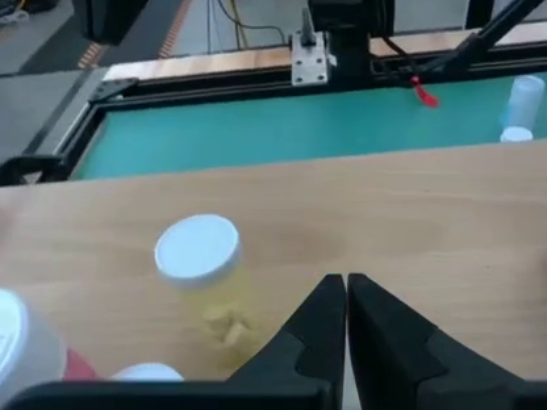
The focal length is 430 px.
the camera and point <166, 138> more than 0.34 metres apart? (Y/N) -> Y.
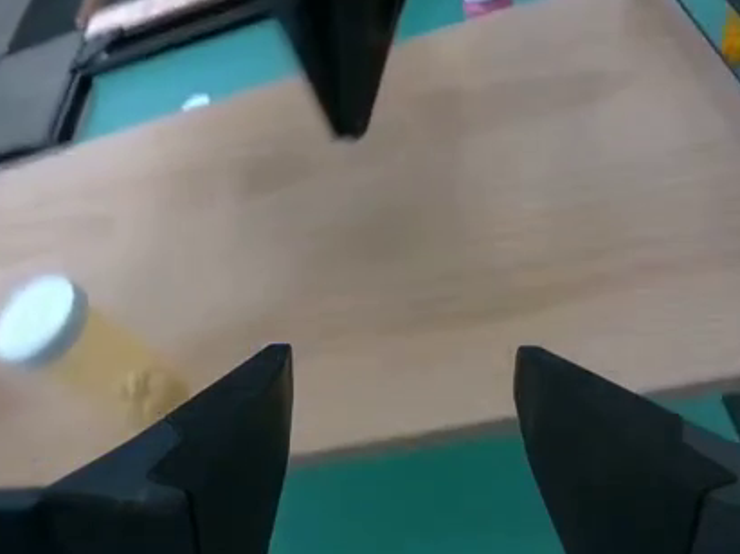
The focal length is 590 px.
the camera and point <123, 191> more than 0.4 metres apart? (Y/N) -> N.
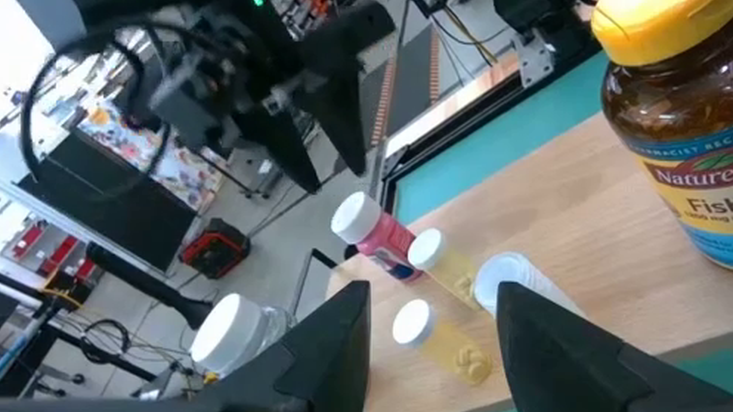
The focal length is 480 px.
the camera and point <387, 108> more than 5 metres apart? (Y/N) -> N.
